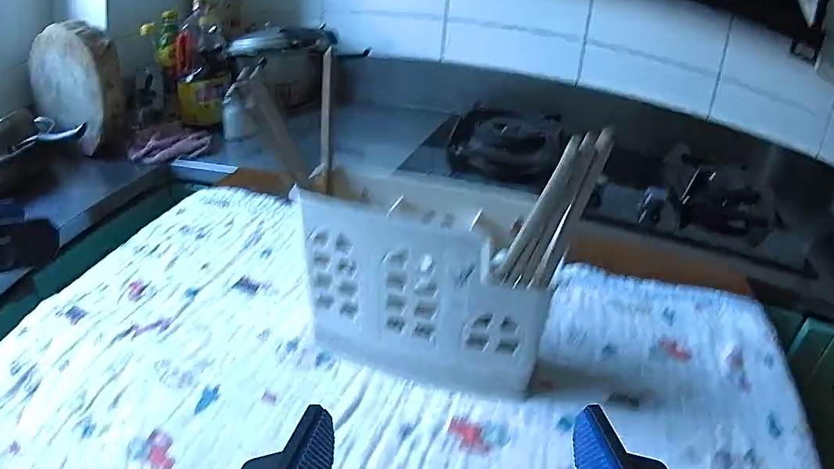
How far apart are the round wooden board @ 77,85 and the white utensil holder @ 405,294 in real space, point to point? No need to be exact. ~851 millimetres
Can I get the width of the white utensil holder? No need to be exact. ~181 millimetres
How far off is the white utensil holder from whoever took this picture? No need to be exact. ~339 millimetres
